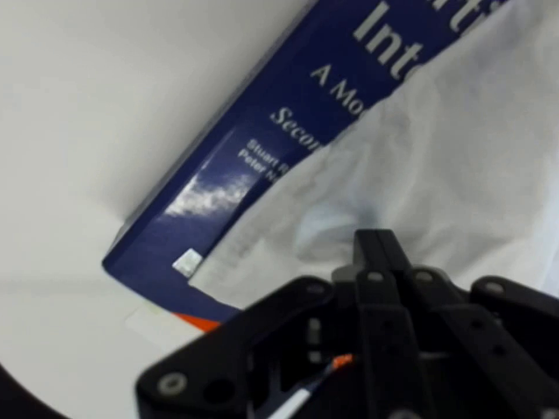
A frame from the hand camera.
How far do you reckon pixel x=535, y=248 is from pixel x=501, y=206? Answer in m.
0.026 m
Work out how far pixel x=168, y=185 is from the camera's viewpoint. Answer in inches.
7.4 in
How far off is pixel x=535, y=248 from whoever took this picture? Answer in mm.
184 mm
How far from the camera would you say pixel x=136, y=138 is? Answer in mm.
214 mm
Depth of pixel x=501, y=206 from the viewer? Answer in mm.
179 mm
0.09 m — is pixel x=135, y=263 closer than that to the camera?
No
